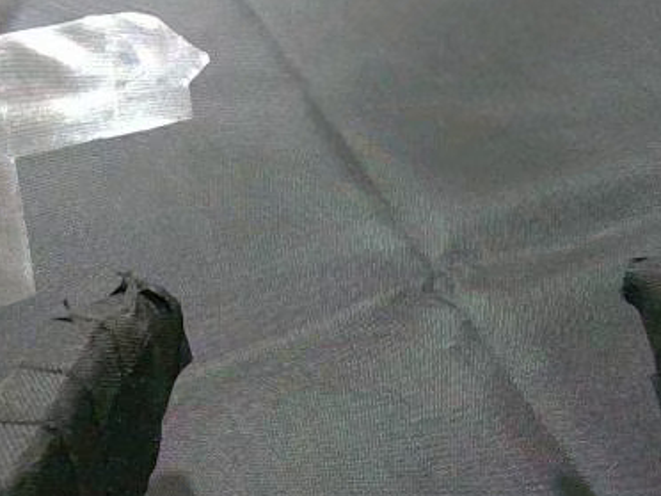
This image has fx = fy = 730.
Q: How far from the camera would you say point (564, 166) is? Tell me briefly.
A: Close to 9.1 in.
Q: How far from the camera would you say point (288, 255) is? Tell me briefly.
A: Close to 8.2 in.
Q: How far from the camera would you say point (418, 29) is? Tell me briefly.
A: Close to 10.9 in.
Q: How far from the camera would you say point (601, 86) is? Tell me briefly.
A: Close to 10.1 in.
Q: How far from the camera would you say point (391, 15) is? Tell me briefly.
A: Close to 11.1 in.
